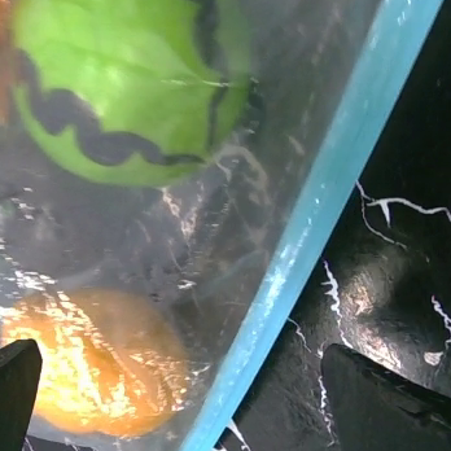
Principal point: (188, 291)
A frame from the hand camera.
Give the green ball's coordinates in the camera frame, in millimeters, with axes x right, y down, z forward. (-16, -58, 143)
